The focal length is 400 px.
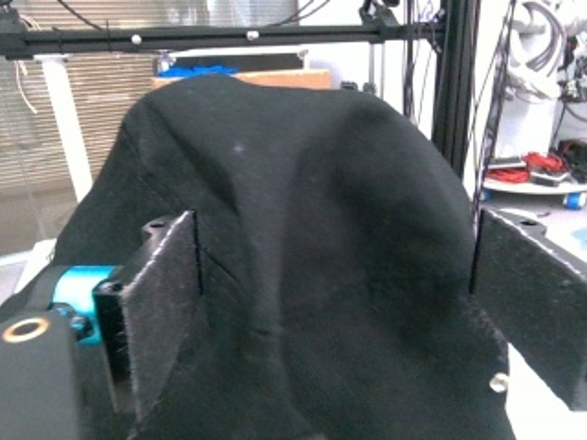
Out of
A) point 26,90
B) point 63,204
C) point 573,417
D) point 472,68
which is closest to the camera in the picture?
point 573,417

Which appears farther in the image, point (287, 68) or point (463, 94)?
point (287, 68)

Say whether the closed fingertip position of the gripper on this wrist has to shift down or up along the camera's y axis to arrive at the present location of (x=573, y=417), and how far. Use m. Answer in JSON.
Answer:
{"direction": "down", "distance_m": 0.163}

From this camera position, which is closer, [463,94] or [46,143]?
[463,94]

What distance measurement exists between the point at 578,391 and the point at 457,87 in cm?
122.7

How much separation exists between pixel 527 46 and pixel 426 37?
1.726 m

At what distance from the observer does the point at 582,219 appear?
2347 mm

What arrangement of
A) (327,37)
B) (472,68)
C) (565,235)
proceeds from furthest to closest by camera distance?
(565,235) → (472,68) → (327,37)

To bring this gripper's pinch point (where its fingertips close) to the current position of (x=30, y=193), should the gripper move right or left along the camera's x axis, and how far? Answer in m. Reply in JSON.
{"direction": "left", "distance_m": 1.147}

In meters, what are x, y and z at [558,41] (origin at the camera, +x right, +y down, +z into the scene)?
(1.563, -1.056, 2.326)

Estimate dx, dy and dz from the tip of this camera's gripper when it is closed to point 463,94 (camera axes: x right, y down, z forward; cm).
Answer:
(48.8, -37.5, 105.0)

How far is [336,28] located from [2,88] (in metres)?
1.320

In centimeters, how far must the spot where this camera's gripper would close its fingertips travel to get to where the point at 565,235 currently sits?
252.7

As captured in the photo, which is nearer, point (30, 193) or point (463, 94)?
point (463, 94)

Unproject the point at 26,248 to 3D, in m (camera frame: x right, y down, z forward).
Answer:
(-1.217, 0.130, 1.809)

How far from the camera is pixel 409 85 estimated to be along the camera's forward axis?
110.3cm

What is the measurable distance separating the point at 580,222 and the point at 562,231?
0.686 ft

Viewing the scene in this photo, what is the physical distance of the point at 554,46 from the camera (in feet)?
7.687

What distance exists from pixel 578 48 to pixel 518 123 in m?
0.532

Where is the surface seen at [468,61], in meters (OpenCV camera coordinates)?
(0.495, -0.449, 1.120)

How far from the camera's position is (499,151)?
2801mm

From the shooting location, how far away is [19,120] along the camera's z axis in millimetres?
1576

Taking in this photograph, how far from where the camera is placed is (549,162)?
250.0cm

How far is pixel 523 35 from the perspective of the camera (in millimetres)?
2351

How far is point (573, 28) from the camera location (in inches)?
93.36

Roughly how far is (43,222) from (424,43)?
5.660 feet

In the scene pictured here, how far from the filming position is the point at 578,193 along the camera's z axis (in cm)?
249.4
